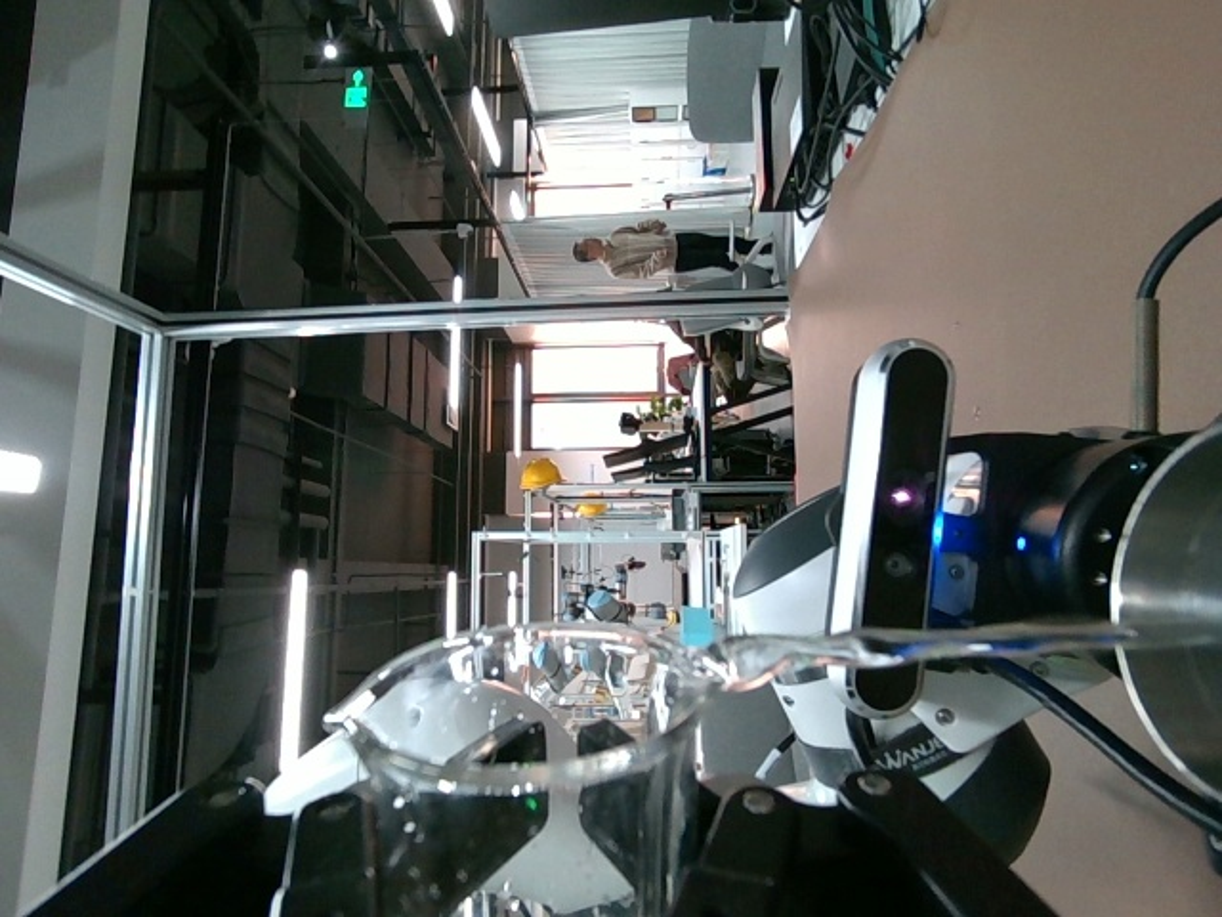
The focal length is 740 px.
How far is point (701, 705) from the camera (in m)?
0.108
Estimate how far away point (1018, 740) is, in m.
0.215
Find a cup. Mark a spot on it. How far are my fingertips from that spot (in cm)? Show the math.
Where the fingertips would meet: at (566, 730), depth ≈ 16.4 cm
Cup: at (489, 822), depth ≈ 9.1 cm
Forward = object depth − fingertip depth = 9.1 − 16.4 = -7.3 cm
Right of the fingertips ≈ -0.5 cm
Down from the fingertips ≈ -1.5 cm
Total distance = √(forward² + right² + down²) = √((-7.3)² + (-0.5)² + (-1.5)²) = 7.5 cm
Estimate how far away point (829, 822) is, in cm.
10.7
